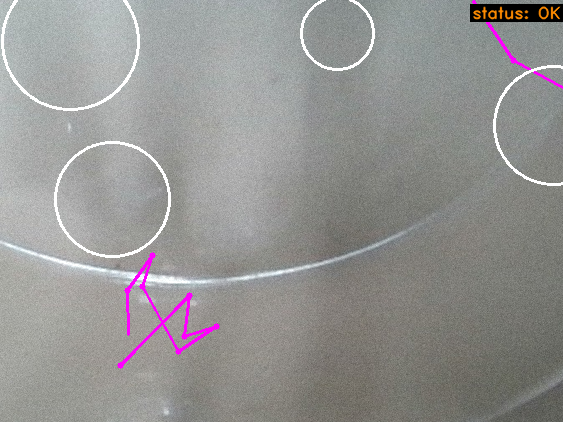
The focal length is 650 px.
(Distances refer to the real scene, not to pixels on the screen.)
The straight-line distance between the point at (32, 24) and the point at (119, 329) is 74 mm.
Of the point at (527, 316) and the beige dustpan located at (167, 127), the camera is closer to the point at (527, 316).
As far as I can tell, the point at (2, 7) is 147 mm from the camera.
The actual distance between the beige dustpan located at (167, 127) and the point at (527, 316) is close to 90 mm.
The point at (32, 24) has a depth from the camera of 149 mm.
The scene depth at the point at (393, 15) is 154 mm.
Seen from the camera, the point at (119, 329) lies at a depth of 154 mm.
